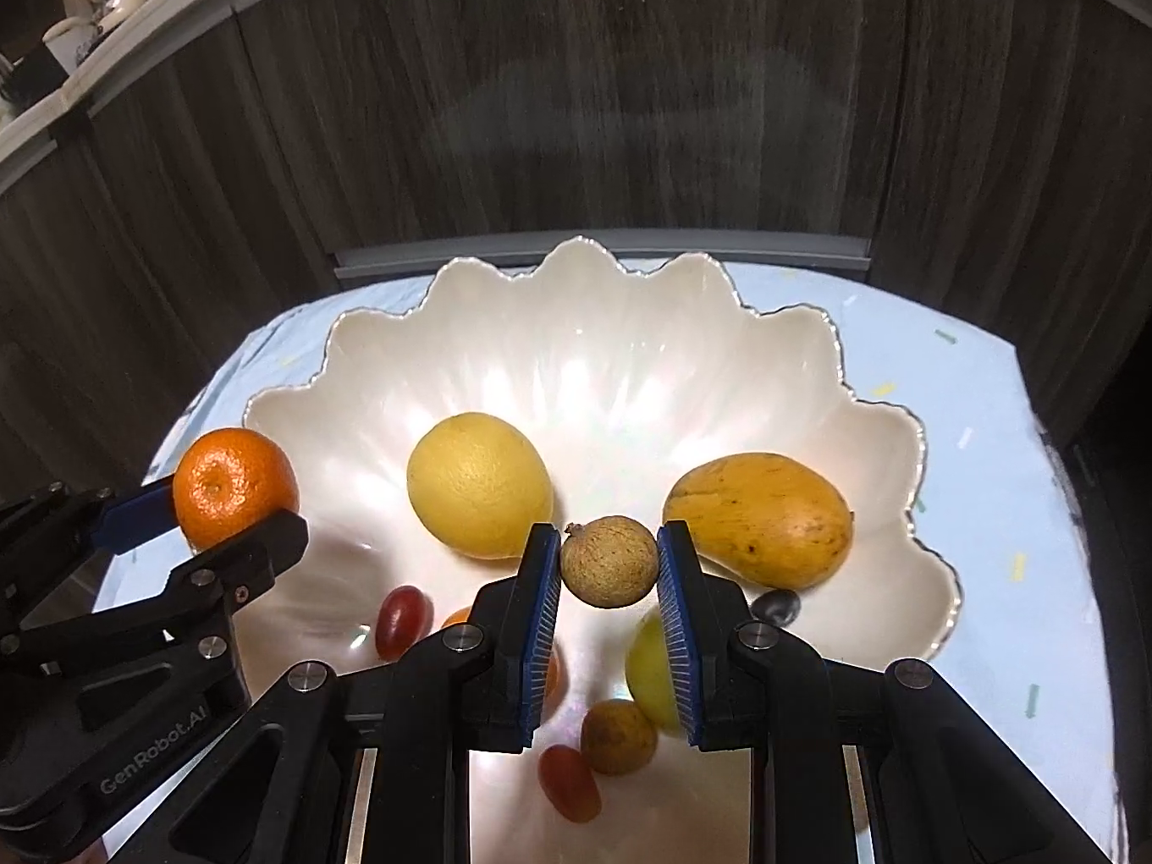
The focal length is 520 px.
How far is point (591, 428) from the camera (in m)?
0.254
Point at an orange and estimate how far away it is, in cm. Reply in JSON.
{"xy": [234, 476], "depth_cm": 13.2}
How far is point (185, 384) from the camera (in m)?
0.661
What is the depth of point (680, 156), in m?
0.412
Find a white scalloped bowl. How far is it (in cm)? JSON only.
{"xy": [630, 377], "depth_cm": 25.2}
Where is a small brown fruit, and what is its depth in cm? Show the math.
Pixel: (610, 560)
Endpoints: (609, 516), (609, 608)
Span in the image = 608 - 516 = 92 px
Physical span ≈ 2.1 cm
Distance = focal length * physical span / span in the image = 520 * 2.1 / 92 = 11.9 cm
